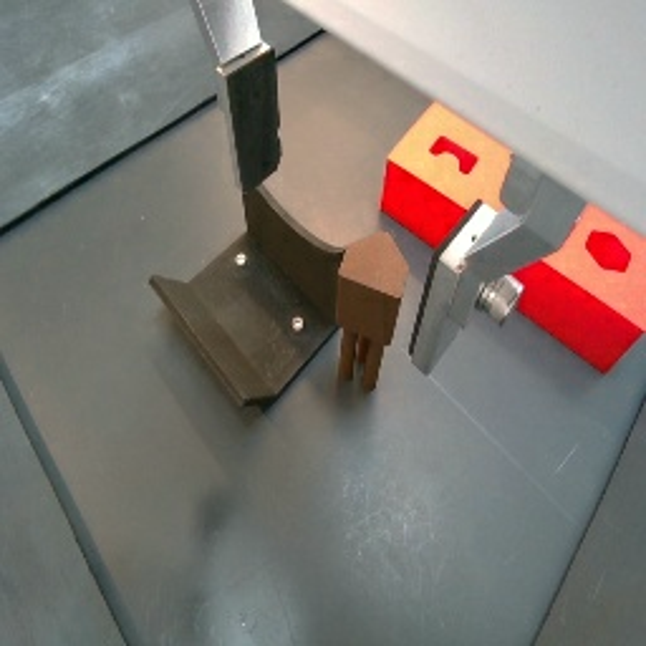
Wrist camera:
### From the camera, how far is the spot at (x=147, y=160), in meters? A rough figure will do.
0.44 m from the camera.

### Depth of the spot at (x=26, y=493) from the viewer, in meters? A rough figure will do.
0.26 m, roughly.

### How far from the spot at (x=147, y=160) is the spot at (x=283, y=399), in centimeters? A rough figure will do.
Estimated: 27 cm.

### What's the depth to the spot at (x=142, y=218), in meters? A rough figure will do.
Roughly 0.40 m from the viewpoint.

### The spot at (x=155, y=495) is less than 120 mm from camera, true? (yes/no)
no

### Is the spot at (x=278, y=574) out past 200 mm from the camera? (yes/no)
yes

